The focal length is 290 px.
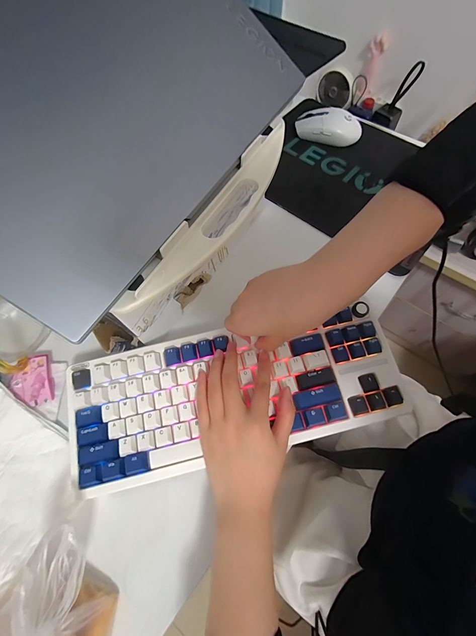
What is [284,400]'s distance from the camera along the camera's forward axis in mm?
290

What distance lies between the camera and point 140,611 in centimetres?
26.4

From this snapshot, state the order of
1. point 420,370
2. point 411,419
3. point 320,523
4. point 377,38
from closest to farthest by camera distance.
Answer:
point 320,523, point 411,419, point 377,38, point 420,370

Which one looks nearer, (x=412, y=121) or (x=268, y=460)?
(x=268, y=460)

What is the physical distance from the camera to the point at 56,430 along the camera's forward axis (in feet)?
1.067

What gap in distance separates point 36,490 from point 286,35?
76.4 centimetres

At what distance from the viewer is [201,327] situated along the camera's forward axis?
384 mm

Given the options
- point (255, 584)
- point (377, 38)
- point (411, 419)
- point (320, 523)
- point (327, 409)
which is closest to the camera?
point (255, 584)

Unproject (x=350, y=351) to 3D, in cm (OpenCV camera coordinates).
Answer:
(12.8, 3.8, 32.5)

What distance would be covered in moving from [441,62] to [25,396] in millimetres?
1166

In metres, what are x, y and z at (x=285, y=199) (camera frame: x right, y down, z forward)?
(0.076, -0.189, 0.458)

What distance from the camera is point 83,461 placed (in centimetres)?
29.4

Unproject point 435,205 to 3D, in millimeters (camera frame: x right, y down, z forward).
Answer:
(138, -78, 199)

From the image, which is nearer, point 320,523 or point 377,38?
point 320,523

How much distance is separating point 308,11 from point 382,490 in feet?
3.720

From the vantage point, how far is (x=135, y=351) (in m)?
0.332

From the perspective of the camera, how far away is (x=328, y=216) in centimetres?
43.8

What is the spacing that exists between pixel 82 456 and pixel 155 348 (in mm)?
130

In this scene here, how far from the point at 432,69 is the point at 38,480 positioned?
3.983ft

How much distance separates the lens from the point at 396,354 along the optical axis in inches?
44.61

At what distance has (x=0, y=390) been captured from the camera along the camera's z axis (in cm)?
32.7

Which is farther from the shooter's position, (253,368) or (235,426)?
(253,368)

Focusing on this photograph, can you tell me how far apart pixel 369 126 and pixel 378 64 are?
0.455m
